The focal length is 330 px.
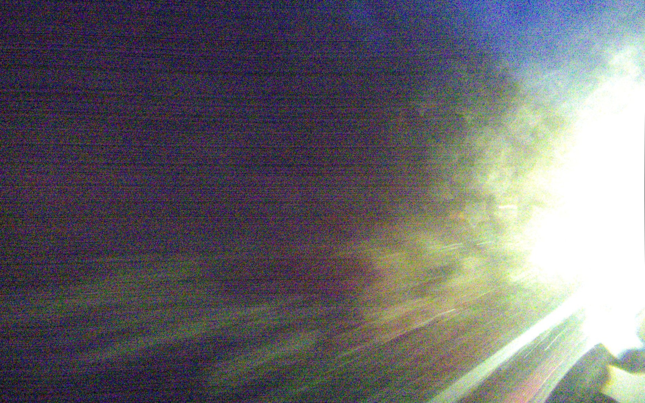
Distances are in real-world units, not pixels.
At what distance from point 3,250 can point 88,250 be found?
0.70m

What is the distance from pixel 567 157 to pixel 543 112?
21.7 feet

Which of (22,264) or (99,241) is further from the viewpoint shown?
(99,241)

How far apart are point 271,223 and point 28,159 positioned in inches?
135

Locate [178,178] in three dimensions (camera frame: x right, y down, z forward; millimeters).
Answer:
(-2451, -328, 5864)

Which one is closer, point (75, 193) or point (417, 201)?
point (75, 193)

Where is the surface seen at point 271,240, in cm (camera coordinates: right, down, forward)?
(-72, 63, 512)

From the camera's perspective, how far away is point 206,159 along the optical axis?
6.33 m

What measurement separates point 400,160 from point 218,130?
4955 mm

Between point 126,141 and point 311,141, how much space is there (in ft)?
13.4

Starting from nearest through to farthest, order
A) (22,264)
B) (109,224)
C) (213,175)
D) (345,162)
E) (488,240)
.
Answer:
(22,264), (109,224), (213,175), (488,240), (345,162)

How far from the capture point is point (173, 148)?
22.5ft

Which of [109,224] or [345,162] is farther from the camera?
[345,162]

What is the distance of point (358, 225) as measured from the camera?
19.7 ft

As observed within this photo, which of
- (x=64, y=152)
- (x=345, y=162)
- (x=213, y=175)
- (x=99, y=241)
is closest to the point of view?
(x=99, y=241)

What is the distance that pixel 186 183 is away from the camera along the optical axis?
5.97 m

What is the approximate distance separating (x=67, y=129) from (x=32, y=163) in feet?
3.36

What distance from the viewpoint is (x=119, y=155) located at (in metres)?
5.00

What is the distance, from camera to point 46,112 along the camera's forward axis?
19.0 feet

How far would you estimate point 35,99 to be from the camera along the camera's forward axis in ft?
20.5

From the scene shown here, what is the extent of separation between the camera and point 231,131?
855cm

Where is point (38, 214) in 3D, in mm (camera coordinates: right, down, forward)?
(-3185, 184, 3799)

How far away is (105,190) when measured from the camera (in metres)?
4.53
